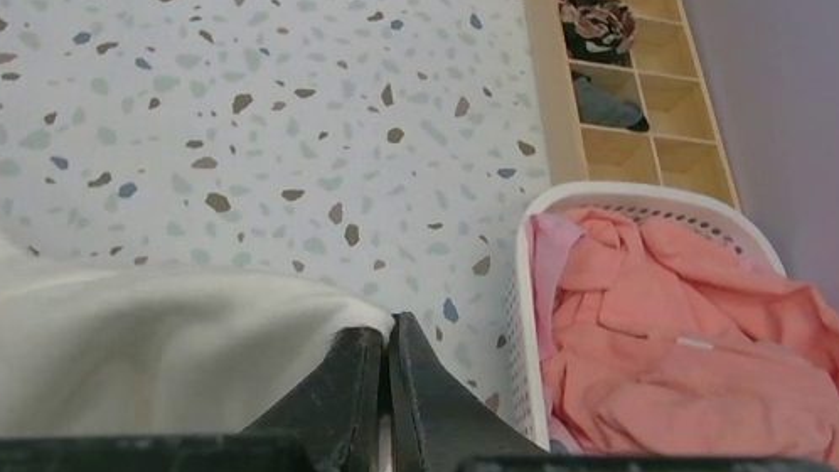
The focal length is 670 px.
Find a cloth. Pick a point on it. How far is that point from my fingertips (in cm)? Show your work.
Where the fingertips would meet: at (384, 328), depth: about 14.9 cm
Cloth: at (600, 110), depth: about 61.9 cm
Ahead = object depth - fingertip depth = 61.9 - 14.9 = 47.0 cm
Right of the fingertips: about 19.8 cm
Down from the fingertips: about -14.7 cm
Straight-line distance = sqrt(ahead^2 + right^2 + down^2) = sqrt(47.0^2 + 19.8^2 + (-14.7)^2) = 53.1 cm
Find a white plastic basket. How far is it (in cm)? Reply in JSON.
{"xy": [701, 213], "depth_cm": 55.2}
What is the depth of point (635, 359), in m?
0.474
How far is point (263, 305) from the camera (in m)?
0.155
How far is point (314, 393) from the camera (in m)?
0.096
